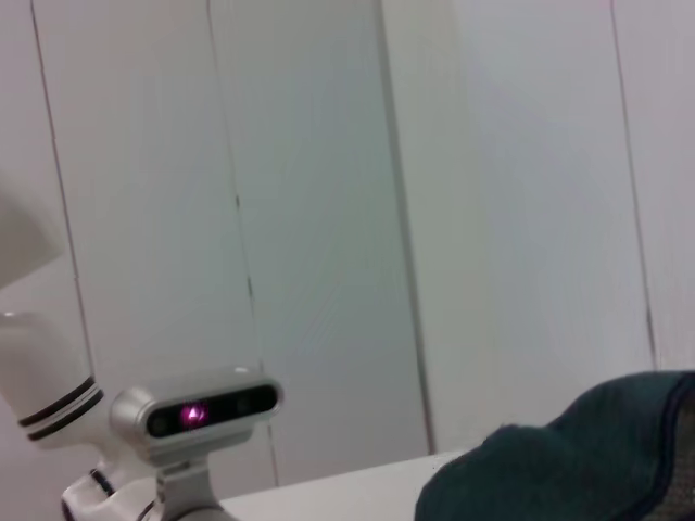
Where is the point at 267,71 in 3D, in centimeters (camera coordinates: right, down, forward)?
(-16.5, -36.5, 125.4)

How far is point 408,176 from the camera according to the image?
4.111 ft

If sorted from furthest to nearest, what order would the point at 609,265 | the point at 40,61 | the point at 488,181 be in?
the point at 40,61 > the point at 488,181 > the point at 609,265

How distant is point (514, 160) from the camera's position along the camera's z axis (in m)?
0.878

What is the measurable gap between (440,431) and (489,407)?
0.247m

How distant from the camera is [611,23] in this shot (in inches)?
25.78

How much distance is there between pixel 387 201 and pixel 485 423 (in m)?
0.468

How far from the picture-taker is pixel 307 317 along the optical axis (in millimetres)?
1318

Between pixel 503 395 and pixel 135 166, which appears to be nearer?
pixel 503 395

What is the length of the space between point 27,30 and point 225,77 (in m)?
0.359

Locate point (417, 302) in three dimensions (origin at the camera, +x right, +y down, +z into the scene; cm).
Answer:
(12.5, 7.9, 130.6)

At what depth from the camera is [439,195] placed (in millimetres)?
1132

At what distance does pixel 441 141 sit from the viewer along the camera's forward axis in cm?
108.6

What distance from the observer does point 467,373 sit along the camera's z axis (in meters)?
1.132

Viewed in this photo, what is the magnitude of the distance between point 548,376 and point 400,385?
516 mm

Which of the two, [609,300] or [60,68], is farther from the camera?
[60,68]

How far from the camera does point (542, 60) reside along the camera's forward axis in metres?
0.778

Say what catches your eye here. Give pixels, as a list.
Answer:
- bag (586,468)
